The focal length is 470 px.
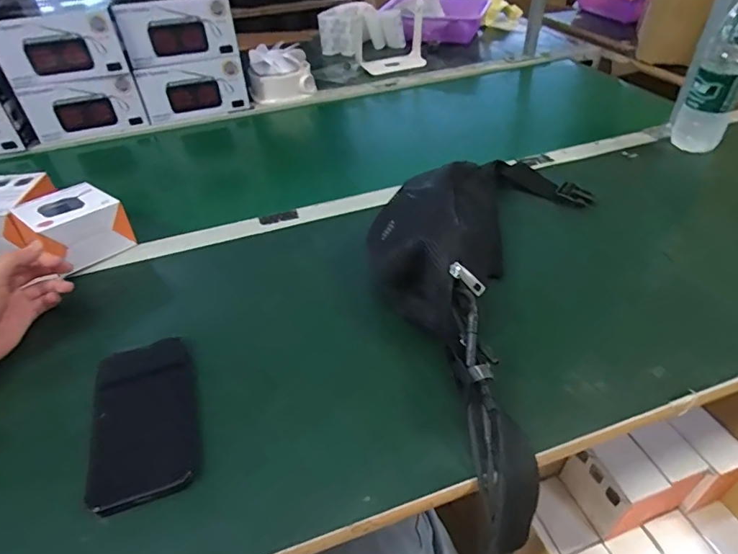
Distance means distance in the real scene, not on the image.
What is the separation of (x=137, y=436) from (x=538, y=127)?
1.091 meters

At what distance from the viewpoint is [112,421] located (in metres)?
0.406

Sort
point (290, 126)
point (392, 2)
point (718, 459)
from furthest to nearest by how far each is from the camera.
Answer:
point (392, 2) > point (290, 126) > point (718, 459)

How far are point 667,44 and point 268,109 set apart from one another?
81.8 cm

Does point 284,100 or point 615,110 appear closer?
point 284,100

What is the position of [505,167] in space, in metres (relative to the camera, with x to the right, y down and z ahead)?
(0.192, -0.153, 0.661)

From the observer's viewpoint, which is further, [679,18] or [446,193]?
[679,18]

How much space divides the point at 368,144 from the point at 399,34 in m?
0.287

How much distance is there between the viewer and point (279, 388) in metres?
0.464

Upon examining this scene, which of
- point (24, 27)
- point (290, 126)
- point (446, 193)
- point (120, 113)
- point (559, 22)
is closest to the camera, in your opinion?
point (446, 193)

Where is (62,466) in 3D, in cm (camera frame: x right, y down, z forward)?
(-24.7, 15.2, 37.6)

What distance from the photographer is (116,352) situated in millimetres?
462

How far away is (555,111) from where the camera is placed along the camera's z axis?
114.0cm

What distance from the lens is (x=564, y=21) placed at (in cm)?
134.2

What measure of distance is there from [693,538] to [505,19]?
4.031 ft

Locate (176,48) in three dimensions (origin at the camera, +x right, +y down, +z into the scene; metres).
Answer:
(-0.332, -0.394, 0.810)

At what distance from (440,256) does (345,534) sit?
0.243 meters

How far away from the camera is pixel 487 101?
1089 millimetres

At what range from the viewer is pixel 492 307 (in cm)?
49.7

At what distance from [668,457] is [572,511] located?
0.146 m

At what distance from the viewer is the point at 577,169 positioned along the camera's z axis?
2.308 ft

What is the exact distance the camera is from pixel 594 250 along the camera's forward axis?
59.0 centimetres

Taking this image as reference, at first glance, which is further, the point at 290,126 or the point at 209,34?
the point at 290,126
